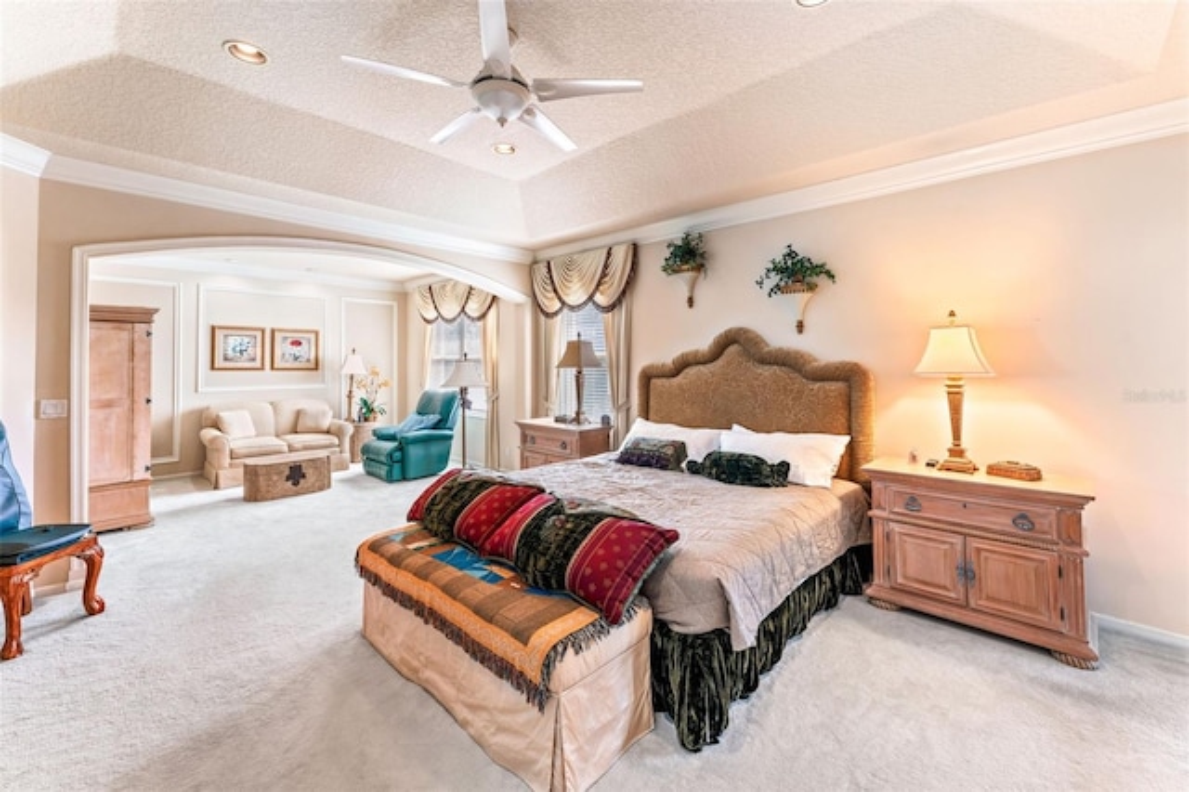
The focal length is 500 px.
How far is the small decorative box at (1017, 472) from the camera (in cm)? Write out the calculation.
Edge pixels: (986, 465), (1042, 475)
Real size: about 32.1 cm
Apparent size = sqrt((1042 - 986)^2 + (475 - 465)^2) = 57 px
Depth = focal length * real size / apparent size = 500 * 32.1 / 57 = 281.6 cm
